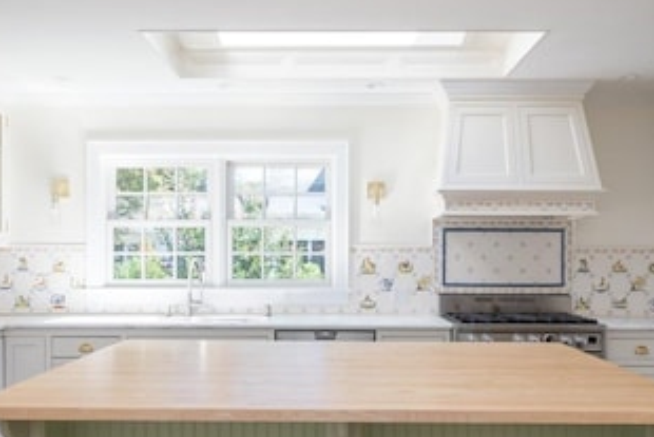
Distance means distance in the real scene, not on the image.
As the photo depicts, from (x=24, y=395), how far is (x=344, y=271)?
116 inches

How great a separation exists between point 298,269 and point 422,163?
115cm

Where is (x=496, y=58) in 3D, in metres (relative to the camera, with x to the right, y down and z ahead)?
(1.01, -0.94, 3.90)

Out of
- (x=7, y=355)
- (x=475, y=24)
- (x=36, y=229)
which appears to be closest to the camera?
(x=475, y=24)

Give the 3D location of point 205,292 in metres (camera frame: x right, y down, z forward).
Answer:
(-0.85, 0.53, 4.55)

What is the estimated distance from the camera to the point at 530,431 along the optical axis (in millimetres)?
2006

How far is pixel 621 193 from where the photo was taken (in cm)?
450

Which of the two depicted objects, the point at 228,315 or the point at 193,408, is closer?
the point at 193,408

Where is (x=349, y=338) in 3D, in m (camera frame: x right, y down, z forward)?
(0.14, 0.75, 3.94)

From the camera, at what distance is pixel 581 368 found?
217cm

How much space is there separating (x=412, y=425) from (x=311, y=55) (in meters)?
2.57

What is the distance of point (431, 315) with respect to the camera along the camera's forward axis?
443 cm

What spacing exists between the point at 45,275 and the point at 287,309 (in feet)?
5.68

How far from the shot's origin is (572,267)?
4457 mm

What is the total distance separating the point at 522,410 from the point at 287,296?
3.02 metres

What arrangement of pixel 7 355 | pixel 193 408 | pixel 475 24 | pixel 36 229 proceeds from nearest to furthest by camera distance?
pixel 193 408
pixel 475 24
pixel 7 355
pixel 36 229

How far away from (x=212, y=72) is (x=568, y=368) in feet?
9.05

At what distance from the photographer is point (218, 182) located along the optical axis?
4.63 meters

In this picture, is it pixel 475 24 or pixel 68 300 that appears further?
pixel 68 300

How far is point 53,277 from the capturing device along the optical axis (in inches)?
180

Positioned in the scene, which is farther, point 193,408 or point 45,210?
point 45,210

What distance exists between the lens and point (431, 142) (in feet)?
15.0

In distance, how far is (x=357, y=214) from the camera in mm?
4582
